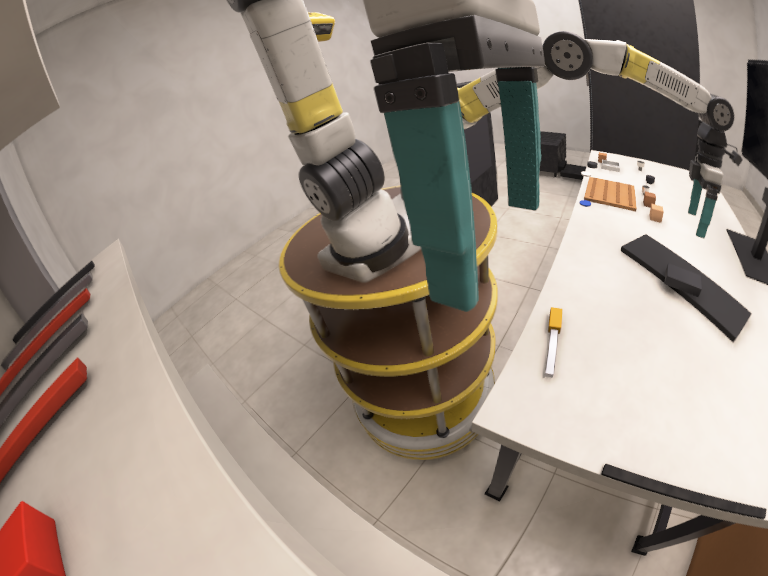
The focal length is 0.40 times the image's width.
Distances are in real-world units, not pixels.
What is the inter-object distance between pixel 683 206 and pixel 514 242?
4.450 ft

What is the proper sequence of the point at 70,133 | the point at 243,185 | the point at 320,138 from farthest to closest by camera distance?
1. the point at 243,185
2. the point at 70,133
3. the point at 320,138

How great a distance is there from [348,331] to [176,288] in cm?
268.5

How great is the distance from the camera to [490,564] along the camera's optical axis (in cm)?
72.3

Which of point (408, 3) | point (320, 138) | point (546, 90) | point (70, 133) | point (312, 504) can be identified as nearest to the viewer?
point (408, 3)

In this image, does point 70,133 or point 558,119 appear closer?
point 70,133

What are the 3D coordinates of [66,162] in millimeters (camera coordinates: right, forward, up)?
(-2673, 1455, 1057)

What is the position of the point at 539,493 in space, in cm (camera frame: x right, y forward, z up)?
(58.3, 88.0, -77.1)

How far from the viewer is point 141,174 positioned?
2.071 meters

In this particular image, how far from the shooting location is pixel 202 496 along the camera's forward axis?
3.99 inches

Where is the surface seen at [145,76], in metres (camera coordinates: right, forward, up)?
(-2.166, 1.742, 1.921)

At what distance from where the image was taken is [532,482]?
924 millimetres

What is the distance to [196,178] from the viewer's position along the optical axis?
8.258 feet

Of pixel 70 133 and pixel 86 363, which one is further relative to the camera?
pixel 70 133

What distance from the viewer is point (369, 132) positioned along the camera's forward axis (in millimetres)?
4097

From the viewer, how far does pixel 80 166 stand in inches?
62.07

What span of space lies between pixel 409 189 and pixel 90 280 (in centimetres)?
64.3

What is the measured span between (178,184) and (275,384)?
218.5cm

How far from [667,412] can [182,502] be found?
26.86 inches

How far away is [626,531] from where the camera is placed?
62.2 centimetres

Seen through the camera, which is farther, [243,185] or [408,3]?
[243,185]

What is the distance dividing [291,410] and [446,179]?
158.3 centimetres

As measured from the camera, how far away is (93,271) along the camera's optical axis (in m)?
0.482
